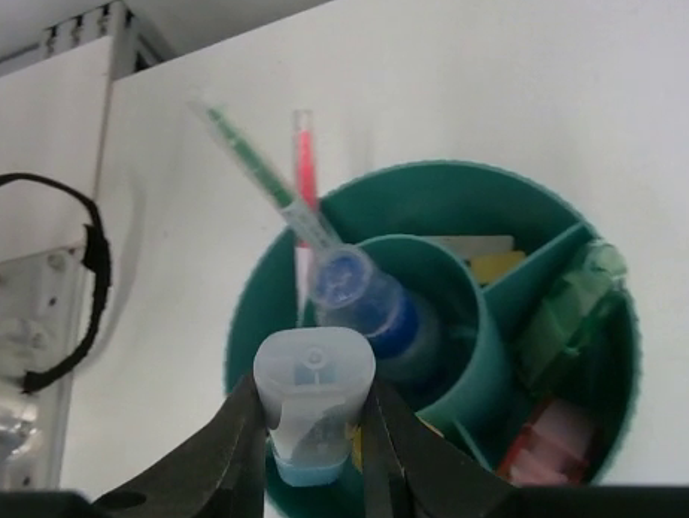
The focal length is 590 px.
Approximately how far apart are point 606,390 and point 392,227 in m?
0.114

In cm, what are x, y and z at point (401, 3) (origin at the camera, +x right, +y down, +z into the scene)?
(3.8, -17.2, 41.0)

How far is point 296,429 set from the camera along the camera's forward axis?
0.400ft

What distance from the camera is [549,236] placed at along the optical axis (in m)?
0.237

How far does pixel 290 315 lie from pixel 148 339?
6.03 inches

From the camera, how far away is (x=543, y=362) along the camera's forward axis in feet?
0.723

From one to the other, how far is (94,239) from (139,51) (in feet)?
0.844

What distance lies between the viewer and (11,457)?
0.355m

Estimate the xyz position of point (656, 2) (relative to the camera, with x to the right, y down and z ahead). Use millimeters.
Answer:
(174, -143, 341)

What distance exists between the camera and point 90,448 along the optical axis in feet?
1.157

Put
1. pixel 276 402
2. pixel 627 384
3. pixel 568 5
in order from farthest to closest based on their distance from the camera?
pixel 568 5 > pixel 627 384 > pixel 276 402

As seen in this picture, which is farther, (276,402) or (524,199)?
(524,199)

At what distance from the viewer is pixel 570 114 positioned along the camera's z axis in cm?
33.2

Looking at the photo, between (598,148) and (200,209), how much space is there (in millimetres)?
247

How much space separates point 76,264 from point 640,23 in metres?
0.385

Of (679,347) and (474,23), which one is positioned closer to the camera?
(679,347)

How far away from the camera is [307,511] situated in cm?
20.6

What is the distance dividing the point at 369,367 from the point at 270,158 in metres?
0.298

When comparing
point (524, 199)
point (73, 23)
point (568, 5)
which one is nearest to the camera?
point (524, 199)

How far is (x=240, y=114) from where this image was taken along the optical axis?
1.389 feet

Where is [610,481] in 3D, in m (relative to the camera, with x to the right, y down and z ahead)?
(0.117, 0.097, 0.252)

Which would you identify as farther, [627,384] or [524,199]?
[524,199]

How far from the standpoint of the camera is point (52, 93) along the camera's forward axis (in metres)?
0.505
